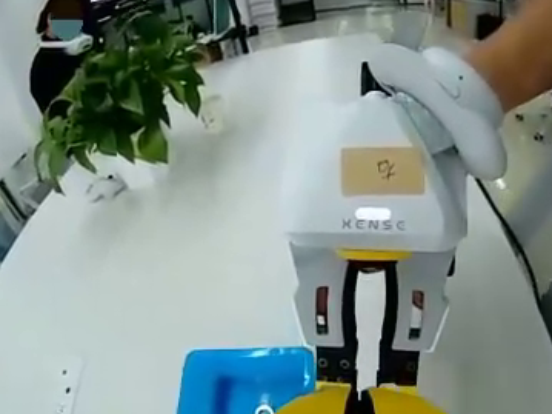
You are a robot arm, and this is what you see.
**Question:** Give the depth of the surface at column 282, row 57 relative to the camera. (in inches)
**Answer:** The z-distance from the camera to the surface at column 282, row 57 is 52.3 inches.

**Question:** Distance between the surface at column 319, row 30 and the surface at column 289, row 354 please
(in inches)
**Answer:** The vector from the surface at column 319, row 30 to the surface at column 289, row 354 has a length of 214.5 inches.

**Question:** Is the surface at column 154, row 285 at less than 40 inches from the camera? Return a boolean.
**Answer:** True

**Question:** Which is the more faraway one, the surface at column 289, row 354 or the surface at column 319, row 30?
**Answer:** Comparing the surface at column 289, row 354 with the surface at column 319, row 30, the object at greater depth is the surface at column 319, row 30.

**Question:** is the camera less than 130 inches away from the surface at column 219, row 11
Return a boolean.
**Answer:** True

